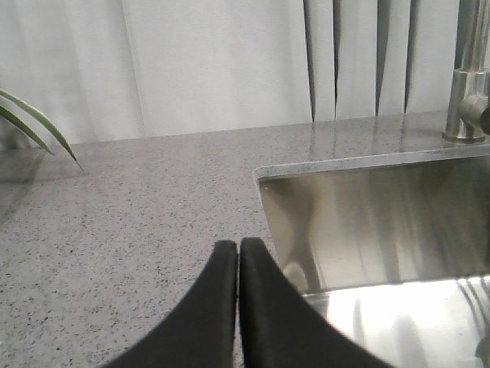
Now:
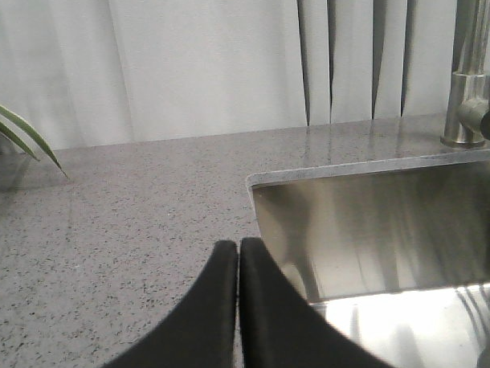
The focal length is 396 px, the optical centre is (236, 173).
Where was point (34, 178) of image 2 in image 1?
[50, 171]
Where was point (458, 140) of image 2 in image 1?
[459, 135]
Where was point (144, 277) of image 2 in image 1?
[158, 260]
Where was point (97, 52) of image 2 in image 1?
[110, 50]
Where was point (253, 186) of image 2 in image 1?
[260, 179]
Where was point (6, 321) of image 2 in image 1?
[30, 298]
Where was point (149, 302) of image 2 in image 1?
[163, 282]
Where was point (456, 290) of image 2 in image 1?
[457, 282]
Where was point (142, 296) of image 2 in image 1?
[157, 276]
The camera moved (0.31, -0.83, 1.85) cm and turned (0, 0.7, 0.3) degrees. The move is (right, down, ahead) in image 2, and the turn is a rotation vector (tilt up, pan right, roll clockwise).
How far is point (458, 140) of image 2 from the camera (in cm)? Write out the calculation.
In image 1: (459, 135)
Lens distortion: small
With the camera's turn undone = (459, 135) rotated by (0, -0.7, -0.3) degrees = (452, 134)
Shift in x = 452 − 458 = -6 px, too small to triangulate
Depth ≈ 51.5 cm
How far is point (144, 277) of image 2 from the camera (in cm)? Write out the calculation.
In image 1: (158, 260)
Lens distortion: small
With the camera's turn undone = (158, 260) rotated by (0, -0.7, -0.3) degrees = (153, 261)
Shift in y = 261 − 277 = -16 px
Pixels from centre = 261 − 173 = 88 px
Depth = (focal length × move down − pixels from centre × move ahead) / shift = (396 × (-0.83) − 88 × 1.85) / (-16) = (-328.68 − 162.8) / (-16) = -491.48 / (-16) = 30.7 cm
